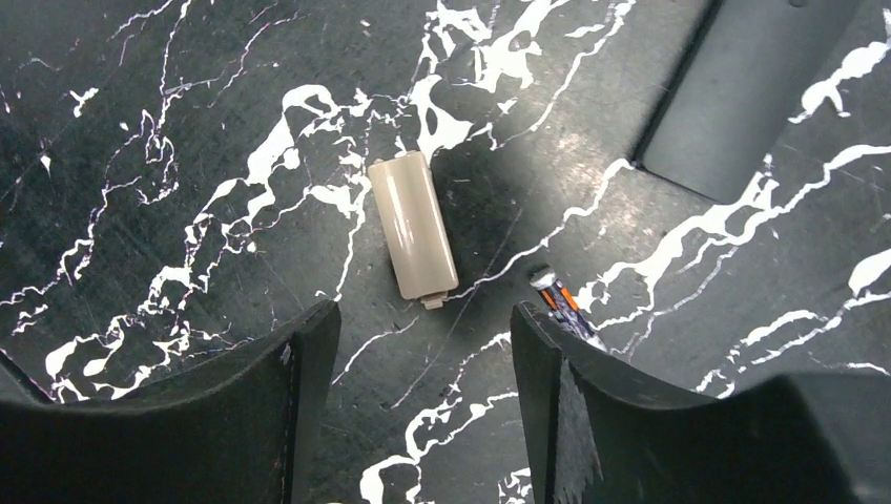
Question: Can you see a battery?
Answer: yes

